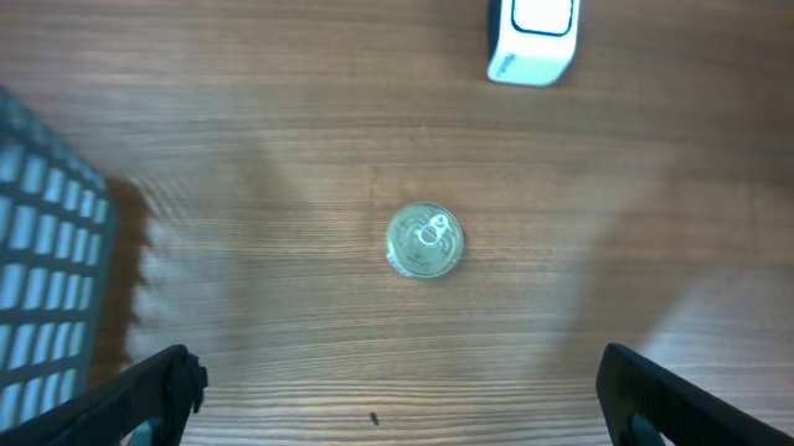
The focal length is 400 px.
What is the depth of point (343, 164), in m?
0.44
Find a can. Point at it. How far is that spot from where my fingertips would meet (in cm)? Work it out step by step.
Where the fingertips would meet: pixel (393, 366), depth ≈ 9.5 cm
Can: pixel (426, 233), depth ≈ 40.1 cm
Forward = object depth - fingertip depth = 40.1 - 9.5 = 30.6 cm
Right of the fingertips ≈ 3.0 cm
Down from the fingertips ≈ -2.4 cm
Total distance = √(forward² + right² + down²) = √(30.6² + 3.0² + (-2.4)²) = 30.8 cm
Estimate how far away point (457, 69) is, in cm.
48.6
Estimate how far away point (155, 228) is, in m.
0.40
